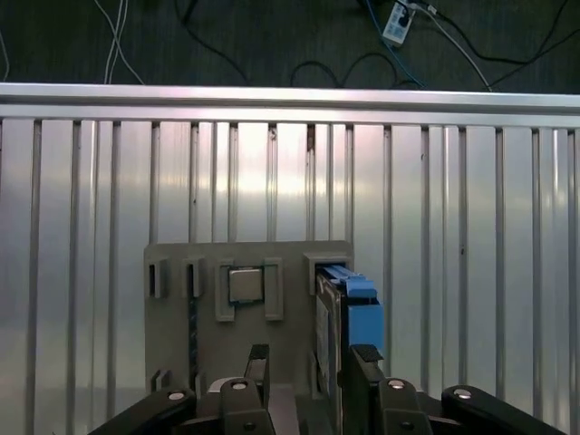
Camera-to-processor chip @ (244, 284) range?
approx. 35 cm

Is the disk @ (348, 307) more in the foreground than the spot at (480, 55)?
yes

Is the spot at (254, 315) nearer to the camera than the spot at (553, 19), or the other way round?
the spot at (254, 315)

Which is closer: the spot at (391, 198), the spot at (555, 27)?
the spot at (391, 198)

